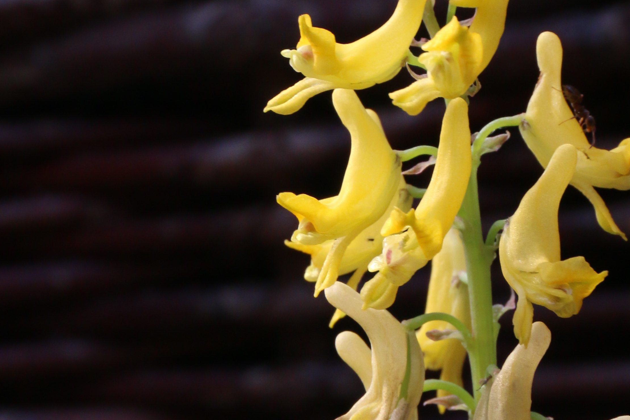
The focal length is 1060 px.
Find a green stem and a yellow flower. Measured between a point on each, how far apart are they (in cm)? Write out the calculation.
Green stem: at (442, 318), depth ≈ 8.9 cm
Yellow flower: at (427, 215), depth ≈ 8.5 cm
Difference across the image ≈ 0.9 cm
Depth difference = 8.9 - 8.5 = 0.4 cm
Straight-line distance = √(difference across the image² + depth difference²) = √(0.9² + 0.4²) = 1.0 cm
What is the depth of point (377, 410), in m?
0.091
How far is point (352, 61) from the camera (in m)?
0.088
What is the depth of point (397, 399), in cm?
9.0
